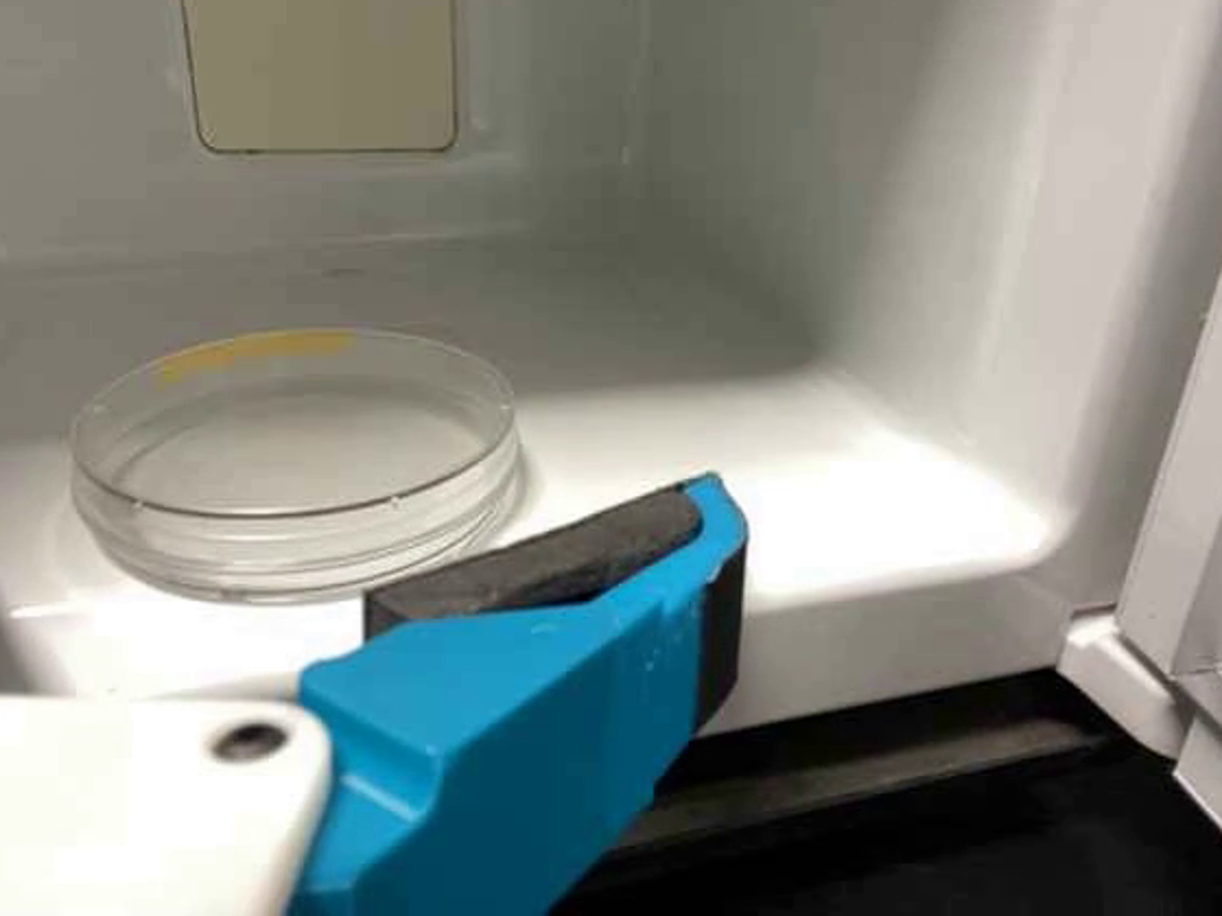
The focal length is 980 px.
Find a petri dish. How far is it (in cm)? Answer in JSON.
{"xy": [280, 466], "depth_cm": 23.9}
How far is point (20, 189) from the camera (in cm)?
39.9
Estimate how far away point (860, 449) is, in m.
0.27
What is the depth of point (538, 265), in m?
0.42
